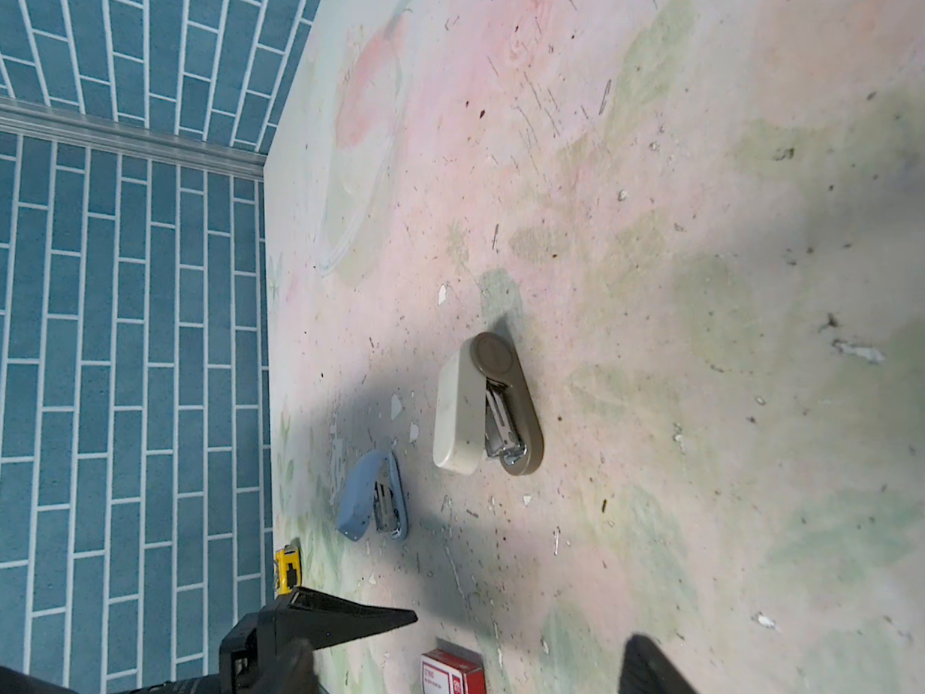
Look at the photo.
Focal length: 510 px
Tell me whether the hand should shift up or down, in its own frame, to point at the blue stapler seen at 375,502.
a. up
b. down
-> b.
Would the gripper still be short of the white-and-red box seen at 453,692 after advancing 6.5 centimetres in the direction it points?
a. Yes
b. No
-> a.
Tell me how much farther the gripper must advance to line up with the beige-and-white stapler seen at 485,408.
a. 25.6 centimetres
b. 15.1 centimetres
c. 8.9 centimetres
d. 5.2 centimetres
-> b.
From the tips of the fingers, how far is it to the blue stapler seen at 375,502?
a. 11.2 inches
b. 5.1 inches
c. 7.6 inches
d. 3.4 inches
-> a.
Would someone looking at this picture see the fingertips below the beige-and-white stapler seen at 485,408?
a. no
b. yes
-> b.
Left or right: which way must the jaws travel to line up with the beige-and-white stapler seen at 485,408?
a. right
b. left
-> a.
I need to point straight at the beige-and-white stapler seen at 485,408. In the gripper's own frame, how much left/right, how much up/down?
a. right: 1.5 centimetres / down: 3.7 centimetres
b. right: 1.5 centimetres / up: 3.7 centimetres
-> a.
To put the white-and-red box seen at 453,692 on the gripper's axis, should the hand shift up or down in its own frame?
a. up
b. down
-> b.
